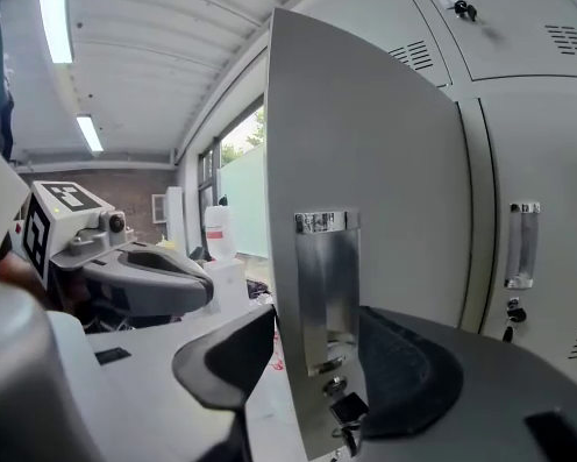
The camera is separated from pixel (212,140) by 280 cm.
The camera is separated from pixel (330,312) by 9 cm.
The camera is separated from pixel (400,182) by 10 cm.
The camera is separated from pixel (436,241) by 11 cm.
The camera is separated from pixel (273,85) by 8 cm.
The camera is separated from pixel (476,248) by 15 cm.
